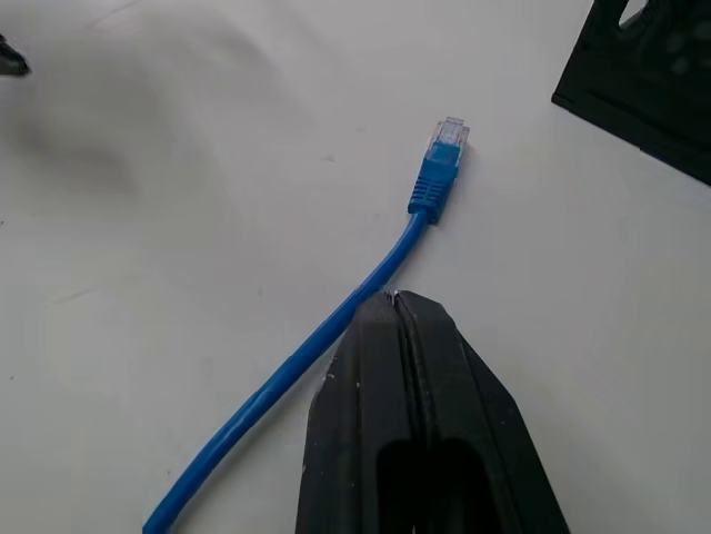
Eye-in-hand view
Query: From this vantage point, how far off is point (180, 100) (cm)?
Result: Close to 18.1 cm.
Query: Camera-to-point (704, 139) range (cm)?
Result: Close to 15.2 cm.
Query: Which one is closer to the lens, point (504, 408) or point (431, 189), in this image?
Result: Pretty sure it's point (504, 408).
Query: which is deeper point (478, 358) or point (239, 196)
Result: Point (239, 196).
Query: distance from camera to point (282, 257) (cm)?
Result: Roughly 13.3 cm.
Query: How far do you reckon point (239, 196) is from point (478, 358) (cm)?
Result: ~10.5 cm
